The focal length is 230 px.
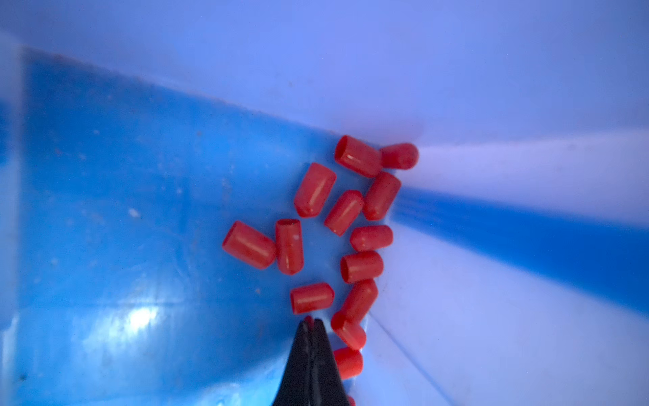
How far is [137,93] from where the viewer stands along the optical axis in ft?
0.222

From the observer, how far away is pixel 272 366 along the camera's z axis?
98 millimetres

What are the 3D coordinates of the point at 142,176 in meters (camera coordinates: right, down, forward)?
(-0.054, -0.008, 0.072)

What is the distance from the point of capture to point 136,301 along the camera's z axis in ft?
0.253

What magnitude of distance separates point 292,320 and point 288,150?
6.6 centimetres

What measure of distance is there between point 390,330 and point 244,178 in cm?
8.3

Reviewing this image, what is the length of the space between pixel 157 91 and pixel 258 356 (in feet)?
0.323

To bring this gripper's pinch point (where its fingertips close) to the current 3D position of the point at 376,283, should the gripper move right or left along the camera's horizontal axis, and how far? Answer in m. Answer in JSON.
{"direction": "right", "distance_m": 0.029}

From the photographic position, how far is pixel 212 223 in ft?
0.266

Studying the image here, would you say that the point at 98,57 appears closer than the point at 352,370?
Yes

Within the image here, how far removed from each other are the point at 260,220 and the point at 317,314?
0.048 meters

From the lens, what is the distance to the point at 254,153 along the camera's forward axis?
0.268 ft

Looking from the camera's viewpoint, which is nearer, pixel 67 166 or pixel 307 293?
pixel 67 166

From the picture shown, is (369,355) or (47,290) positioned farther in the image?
(369,355)

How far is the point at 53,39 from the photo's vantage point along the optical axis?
58mm

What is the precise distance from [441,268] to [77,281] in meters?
0.119

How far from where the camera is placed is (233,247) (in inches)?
3.10

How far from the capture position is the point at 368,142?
0.301 feet

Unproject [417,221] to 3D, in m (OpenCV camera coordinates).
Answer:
(0.041, 0.007, 0.089)

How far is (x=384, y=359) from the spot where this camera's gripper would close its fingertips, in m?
0.032

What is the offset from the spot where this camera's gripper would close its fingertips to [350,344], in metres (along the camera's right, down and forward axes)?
(0.015, 0.007, 0.004)

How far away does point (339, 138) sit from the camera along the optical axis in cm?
9.1

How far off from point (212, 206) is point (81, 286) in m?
0.045

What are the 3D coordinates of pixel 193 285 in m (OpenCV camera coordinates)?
(-0.044, 0.028, 0.082)

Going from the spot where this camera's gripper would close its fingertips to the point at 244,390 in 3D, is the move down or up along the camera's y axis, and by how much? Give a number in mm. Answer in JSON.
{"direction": "down", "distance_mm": 23}
